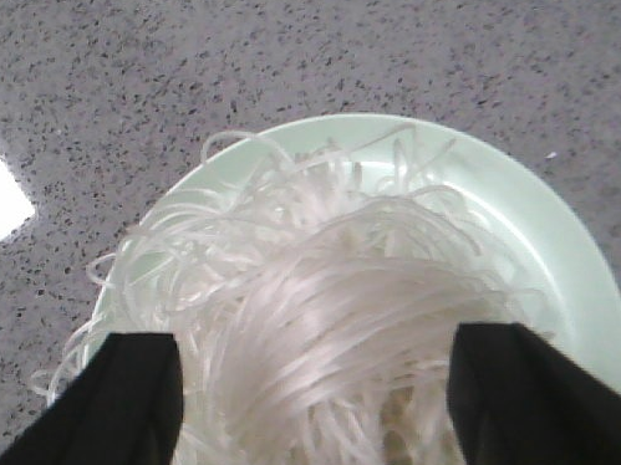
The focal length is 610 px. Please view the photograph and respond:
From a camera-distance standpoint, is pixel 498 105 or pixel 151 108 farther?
pixel 151 108

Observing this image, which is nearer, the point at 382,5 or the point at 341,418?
the point at 341,418

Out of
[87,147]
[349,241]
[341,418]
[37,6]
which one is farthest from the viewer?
[37,6]

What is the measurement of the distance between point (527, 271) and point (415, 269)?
0.224 ft

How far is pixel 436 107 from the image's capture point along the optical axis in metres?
0.261

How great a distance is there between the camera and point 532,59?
0.866 feet

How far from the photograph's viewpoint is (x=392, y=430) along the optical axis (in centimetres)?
15.7

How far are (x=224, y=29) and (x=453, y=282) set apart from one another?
184mm

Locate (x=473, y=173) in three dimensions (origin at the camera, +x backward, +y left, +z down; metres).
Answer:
(-0.232, -0.062, -0.022)

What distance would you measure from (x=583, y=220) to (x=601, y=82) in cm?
6.5

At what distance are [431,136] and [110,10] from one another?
0.600ft

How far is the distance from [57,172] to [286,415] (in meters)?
0.174

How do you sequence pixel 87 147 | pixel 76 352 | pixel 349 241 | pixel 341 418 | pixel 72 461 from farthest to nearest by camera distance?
1. pixel 87 147
2. pixel 76 352
3. pixel 349 241
4. pixel 341 418
5. pixel 72 461

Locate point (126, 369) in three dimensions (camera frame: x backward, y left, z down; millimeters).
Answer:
(-94, 28, 21)

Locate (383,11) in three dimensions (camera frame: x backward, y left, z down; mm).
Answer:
(-285, -34, -104)

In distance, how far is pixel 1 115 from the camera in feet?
0.955

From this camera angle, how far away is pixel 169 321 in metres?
0.201

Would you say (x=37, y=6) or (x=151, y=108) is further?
(x=37, y=6)

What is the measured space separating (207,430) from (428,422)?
6.1cm

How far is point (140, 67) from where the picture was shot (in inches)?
11.48

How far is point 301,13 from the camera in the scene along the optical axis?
0.292 meters

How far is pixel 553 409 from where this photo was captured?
3.37 inches

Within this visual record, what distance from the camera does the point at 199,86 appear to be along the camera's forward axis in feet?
0.928
